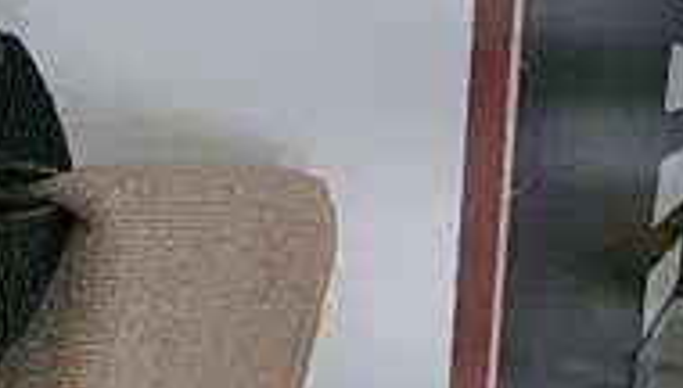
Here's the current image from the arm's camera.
Depth of the spot at (677, 310) from the viewer (cm)? Roughly is fine.

812

Estimate how far from the lens the spot at (404, 285) is. (in cm) Roughly is fine.

46

Please give distance of the spot at (404, 285) from the spot at (677, 310). (in cm) Roughly is fine.

849

